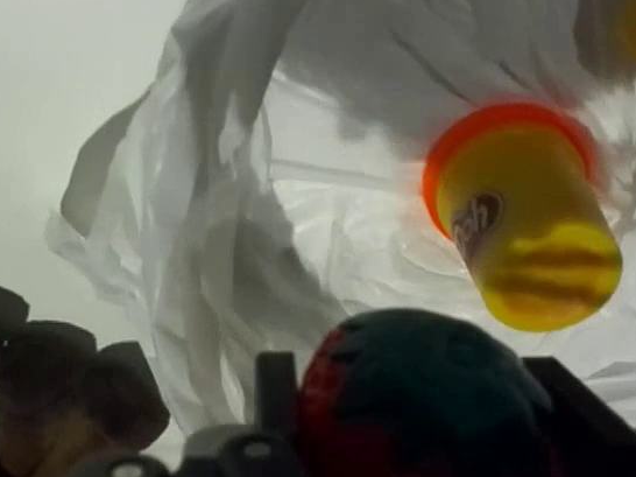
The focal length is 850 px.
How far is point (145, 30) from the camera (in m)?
0.242
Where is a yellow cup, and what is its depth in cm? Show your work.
Location: (509, 166)
Edges: (491, 106), (548, 331)
Apparent size = √((548 − 491)² + (331 − 106)²) = 232 px
Actual size ≈ 6.9 cm
Depth = focal length × actual size ÷ apparent size = 850 × 6.9 ÷ 232 = 25.3 cm
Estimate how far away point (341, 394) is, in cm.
14.2
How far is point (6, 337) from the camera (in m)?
0.300
